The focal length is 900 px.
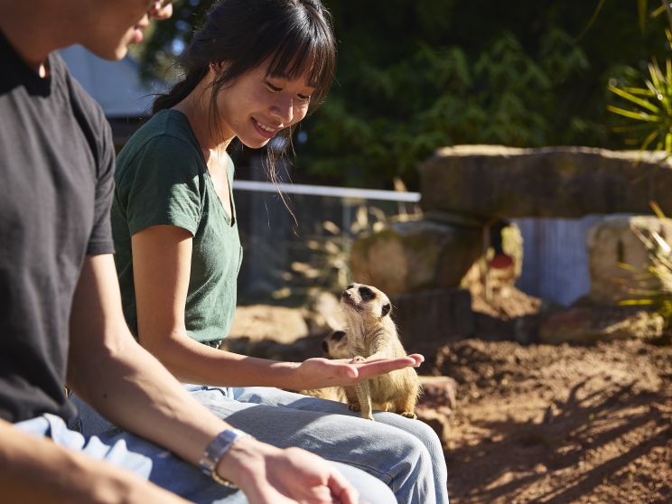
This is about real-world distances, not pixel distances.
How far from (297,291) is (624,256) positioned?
4.15 metres

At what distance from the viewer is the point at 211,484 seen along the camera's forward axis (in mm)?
1549

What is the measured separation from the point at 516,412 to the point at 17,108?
396 cm

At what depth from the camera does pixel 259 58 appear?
2.25m

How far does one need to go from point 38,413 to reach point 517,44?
11.9 m

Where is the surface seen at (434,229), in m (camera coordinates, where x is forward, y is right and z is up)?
(7.30, 0.80, 0.18)

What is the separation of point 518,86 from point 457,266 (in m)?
5.56

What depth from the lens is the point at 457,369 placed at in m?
5.80

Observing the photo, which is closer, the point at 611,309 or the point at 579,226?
the point at 611,309

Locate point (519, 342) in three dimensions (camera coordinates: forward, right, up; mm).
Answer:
(6847, 1402, -692)

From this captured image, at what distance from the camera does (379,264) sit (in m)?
7.31

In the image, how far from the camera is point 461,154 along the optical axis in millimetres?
7480

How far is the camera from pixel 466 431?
4.64 m

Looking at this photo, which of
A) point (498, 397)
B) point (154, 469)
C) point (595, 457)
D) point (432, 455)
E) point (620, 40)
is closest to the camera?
point (154, 469)

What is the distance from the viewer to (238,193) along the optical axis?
930cm

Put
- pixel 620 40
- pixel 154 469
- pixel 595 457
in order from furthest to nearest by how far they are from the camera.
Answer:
pixel 620 40 > pixel 595 457 > pixel 154 469

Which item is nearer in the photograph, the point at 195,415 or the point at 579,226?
the point at 195,415

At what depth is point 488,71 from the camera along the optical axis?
12.7 metres

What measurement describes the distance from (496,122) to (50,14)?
11.2m

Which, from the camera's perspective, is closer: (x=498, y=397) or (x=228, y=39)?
(x=228, y=39)

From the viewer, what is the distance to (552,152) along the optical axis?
7.31 meters

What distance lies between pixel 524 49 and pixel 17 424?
1278 cm

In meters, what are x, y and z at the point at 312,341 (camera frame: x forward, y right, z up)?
(6.82, -0.17, -0.68)
